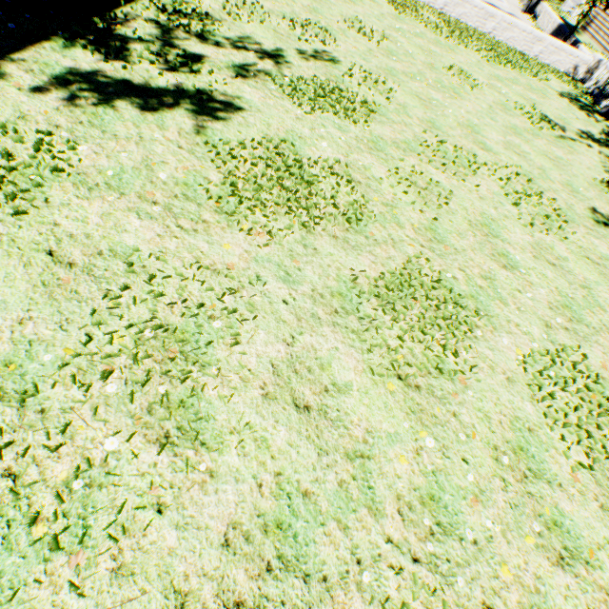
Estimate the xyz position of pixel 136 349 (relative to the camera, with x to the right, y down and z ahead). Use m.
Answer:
(-1.61, 0.43, 2.91)

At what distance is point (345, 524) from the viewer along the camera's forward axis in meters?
2.66

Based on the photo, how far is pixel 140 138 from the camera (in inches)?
173

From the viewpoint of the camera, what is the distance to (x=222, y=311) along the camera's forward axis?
3361mm

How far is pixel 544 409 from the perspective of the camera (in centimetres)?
392

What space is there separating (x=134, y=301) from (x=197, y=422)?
54.5 inches

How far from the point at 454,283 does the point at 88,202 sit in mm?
5059

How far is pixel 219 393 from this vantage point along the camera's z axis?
2869mm

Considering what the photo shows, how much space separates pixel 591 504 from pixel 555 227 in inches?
213

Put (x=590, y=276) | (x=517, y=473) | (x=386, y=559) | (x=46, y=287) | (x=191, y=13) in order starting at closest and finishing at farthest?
(x=386, y=559), (x=46, y=287), (x=517, y=473), (x=590, y=276), (x=191, y=13)

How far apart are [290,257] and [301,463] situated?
2429 mm

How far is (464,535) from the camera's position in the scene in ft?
9.46

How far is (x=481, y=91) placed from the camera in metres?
9.80

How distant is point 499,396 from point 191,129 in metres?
5.83

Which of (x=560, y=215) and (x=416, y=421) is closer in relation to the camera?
(x=416, y=421)

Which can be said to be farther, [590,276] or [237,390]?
[590,276]

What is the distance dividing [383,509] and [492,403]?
6.42 ft

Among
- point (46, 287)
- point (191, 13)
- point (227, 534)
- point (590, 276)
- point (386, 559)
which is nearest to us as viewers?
point (227, 534)

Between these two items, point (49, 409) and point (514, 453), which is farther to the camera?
point (514, 453)

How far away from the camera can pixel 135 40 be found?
5.66 m

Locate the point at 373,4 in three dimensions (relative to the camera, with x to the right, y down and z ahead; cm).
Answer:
(261, -1136, 1152)

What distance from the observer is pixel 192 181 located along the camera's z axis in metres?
4.24

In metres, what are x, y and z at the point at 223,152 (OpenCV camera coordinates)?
(-1.24, -2.32, 4.65)
